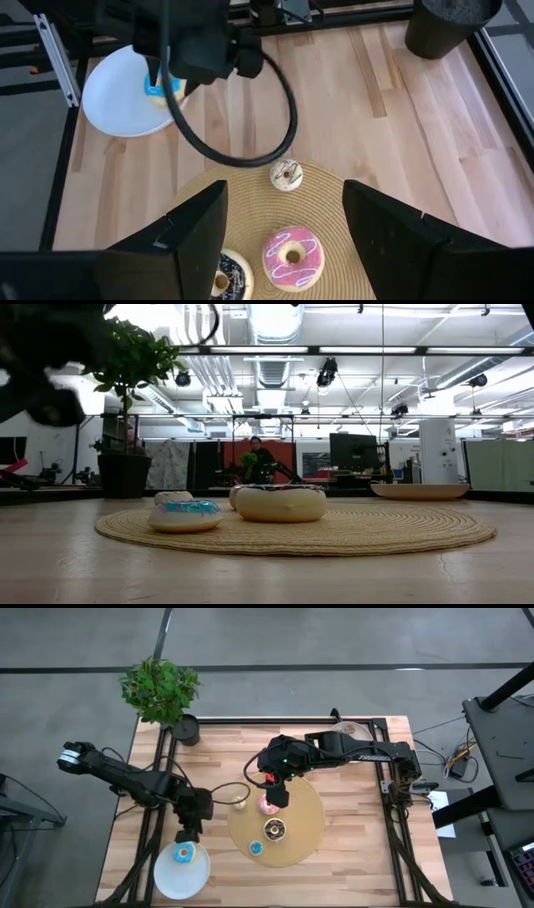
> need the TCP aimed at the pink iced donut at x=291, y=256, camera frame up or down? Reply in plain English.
It has to go down to point at the pink iced donut at x=291, y=256.
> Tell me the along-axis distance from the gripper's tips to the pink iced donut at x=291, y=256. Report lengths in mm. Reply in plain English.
About 191 mm, forward only.
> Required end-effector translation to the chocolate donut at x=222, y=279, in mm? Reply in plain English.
Travel 66 mm to the left, 227 mm down and 173 mm forward.
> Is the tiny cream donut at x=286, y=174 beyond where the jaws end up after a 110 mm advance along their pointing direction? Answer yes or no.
yes
